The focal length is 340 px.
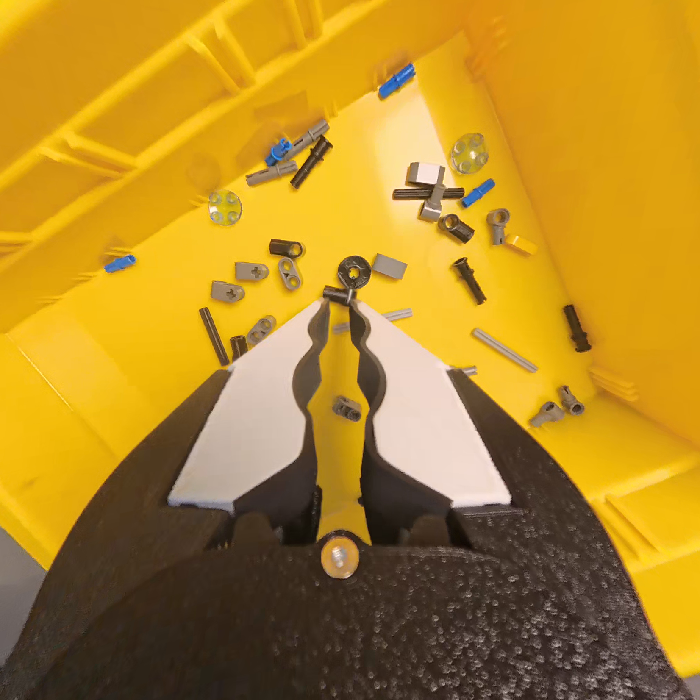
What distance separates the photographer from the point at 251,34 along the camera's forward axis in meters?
0.083

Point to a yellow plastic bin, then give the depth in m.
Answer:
(157, 75), 0.079 m

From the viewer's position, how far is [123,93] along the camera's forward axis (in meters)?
0.079

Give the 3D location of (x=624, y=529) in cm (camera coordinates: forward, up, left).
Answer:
(13.3, -6.7, -10.3)

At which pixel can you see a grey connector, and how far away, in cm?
(346, 407), 18.0 cm

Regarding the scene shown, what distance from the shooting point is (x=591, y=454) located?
0.161m

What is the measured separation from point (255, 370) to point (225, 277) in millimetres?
89

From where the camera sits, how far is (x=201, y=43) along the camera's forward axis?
7.6 cm

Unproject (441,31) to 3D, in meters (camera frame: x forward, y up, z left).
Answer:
(0.125, 0.121, -0.034)

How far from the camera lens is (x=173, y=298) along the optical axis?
0.169 meters

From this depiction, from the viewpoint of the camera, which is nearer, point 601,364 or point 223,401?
point 223,401

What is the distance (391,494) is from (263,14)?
116 millimetres

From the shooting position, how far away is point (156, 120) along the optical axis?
0.094m

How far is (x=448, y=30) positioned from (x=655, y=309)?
13.0 cm

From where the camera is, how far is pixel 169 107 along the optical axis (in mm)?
92

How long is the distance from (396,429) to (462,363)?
11.1 cm

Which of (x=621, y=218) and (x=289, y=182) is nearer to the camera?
(x=621, y=218)

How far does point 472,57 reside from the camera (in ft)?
0.434

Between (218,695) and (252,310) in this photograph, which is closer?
(218,695)
